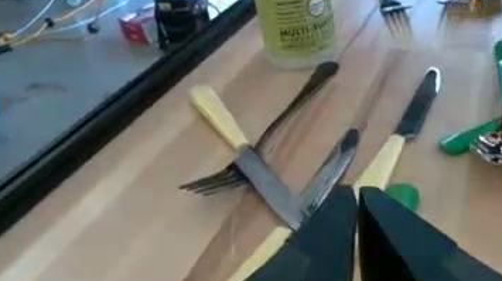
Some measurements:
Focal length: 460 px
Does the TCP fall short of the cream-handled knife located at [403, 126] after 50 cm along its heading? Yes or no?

no

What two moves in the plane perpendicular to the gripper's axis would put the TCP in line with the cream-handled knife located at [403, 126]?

right: 0.054 m; down: 0.056 m

